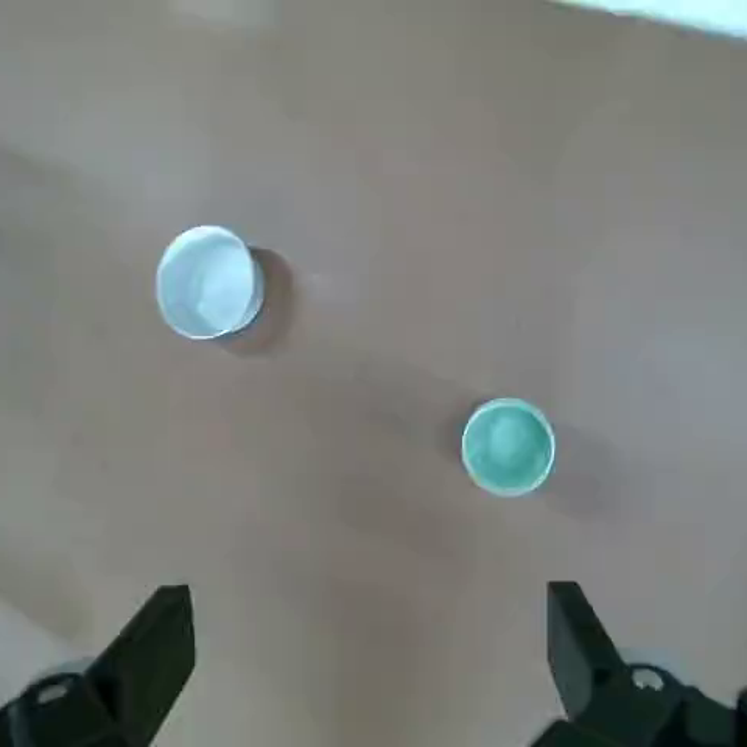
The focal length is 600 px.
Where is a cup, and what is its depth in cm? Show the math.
Location: (508, 445)
Edges: (508, 399), (508, 497)
Apparent size = 497 - 399 = 98 px
Actual size ~ 8.9 cm
Depth = focal length * actual size / apparent size = 600 * 8.9 / 98 = 54.5 cm
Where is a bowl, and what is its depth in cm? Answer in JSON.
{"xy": [207, 280], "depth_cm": 66.9}
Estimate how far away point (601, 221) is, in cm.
56.0
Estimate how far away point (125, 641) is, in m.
0.115
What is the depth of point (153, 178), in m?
0.711
